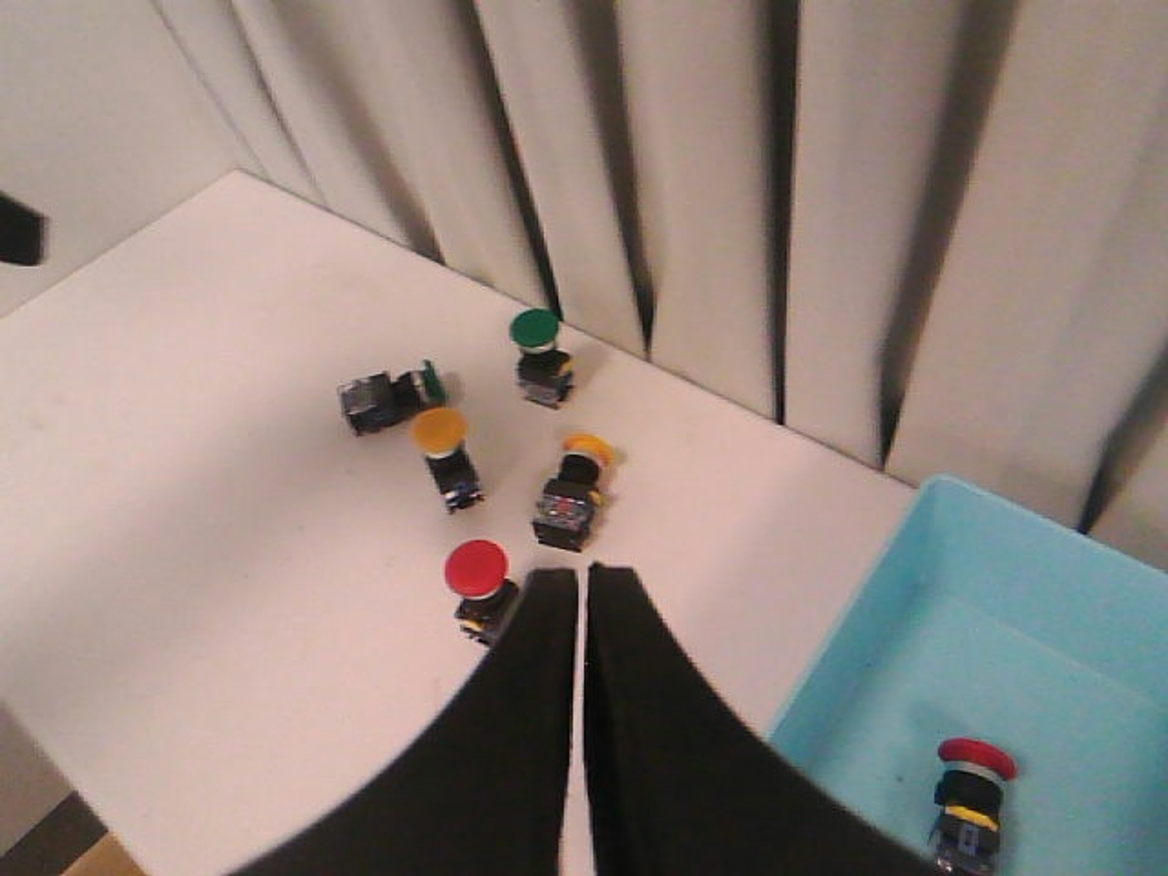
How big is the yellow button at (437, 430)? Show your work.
Real size ≈ 3.8 cm
Edges: (411, 430), (466, 430)
Size in the image = 466 - 411 = 55 px
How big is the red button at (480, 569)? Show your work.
Real size ≈ 3.6 cm
Edges: (446, 569), (506, 569)
Size in the image = 506 - 446 = 60 px
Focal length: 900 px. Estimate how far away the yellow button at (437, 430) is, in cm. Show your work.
Distance from the camera = focal length * real size / size in the image = 900 * 3.8 / 55 = 62.2 cm
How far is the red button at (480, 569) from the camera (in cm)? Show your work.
Distance from the camera = focal length * real size / size in the image = 900 * 3.6 / 60 = 54.0 cm
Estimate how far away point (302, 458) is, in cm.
70.0
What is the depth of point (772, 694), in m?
0.536
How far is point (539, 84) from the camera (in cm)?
54.7
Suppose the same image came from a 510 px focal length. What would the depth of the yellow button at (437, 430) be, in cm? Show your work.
Distance from the camera = focal length * real size / size in the image = 510 * 3.8 / 55 = 35.2 cm
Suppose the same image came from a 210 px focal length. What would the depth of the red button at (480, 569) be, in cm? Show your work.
Distance from the camera = focal length * real size / size in the image = 210 * 3.6 / 60 = 12.6 cm
